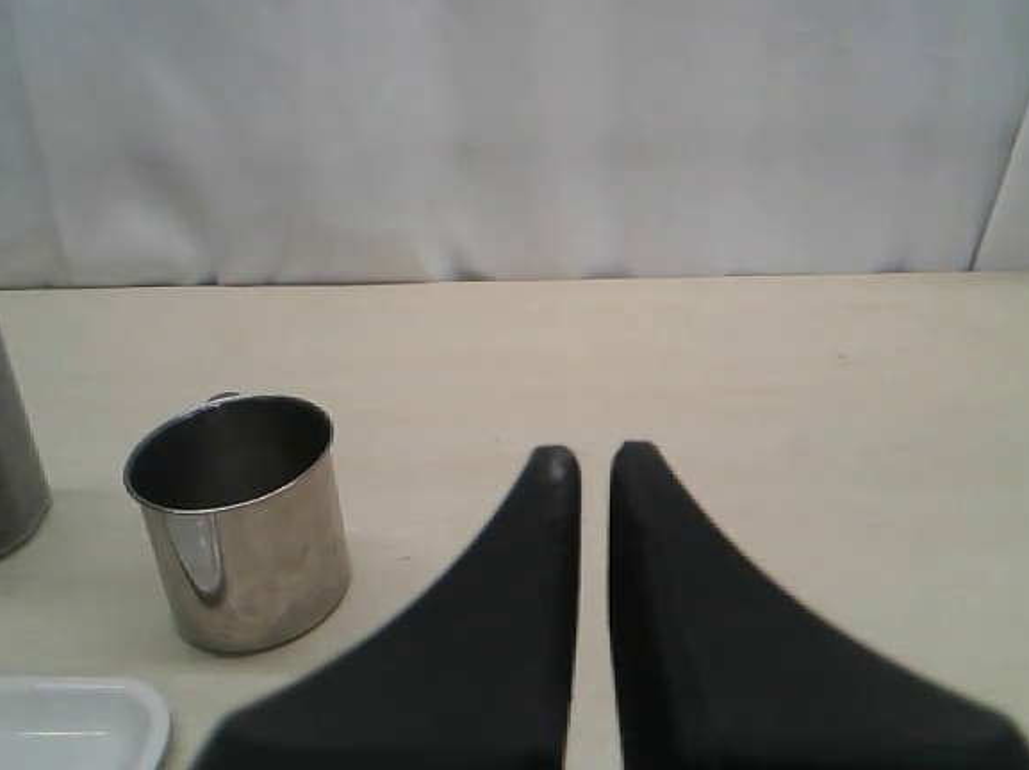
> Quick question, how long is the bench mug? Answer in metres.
Approx. 0.114 m.
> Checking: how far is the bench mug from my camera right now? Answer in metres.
Approx. 0.343 m.
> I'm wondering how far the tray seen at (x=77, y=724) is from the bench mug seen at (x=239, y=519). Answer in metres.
Approx. 0.101 m.
